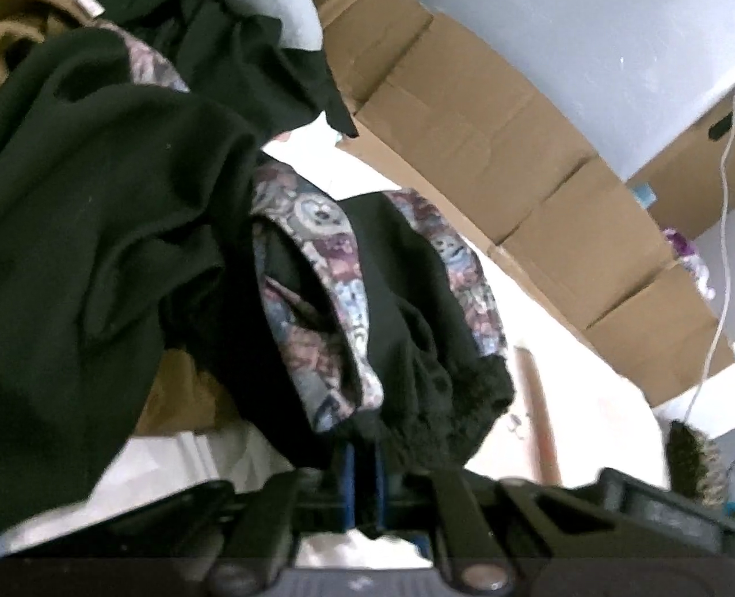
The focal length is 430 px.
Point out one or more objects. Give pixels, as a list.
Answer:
- white cable (724, 175)
- black garment (76, 291)

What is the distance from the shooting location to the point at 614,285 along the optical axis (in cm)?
63.1

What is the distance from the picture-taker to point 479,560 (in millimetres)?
58

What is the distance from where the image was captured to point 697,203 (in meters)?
0.757

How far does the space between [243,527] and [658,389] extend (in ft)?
2.868

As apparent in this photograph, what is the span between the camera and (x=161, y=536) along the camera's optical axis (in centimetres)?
6.3

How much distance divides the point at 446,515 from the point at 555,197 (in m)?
0.627

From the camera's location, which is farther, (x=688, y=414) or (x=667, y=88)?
(x=688, y=414)

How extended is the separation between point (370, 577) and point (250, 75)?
350 mm

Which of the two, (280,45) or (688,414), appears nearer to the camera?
(280,45)

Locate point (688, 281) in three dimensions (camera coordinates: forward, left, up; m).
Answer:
(0.564, -0.534, 0.048)

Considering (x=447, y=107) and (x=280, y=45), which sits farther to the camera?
(x=447, y=107)

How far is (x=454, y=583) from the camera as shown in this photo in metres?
0.052

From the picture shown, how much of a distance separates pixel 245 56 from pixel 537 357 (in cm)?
49.3

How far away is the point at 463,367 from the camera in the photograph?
0.353m

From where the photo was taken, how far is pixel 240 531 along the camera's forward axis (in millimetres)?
67

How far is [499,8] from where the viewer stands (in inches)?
19.82

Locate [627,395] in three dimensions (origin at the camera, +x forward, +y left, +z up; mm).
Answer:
(644, -467, -159)
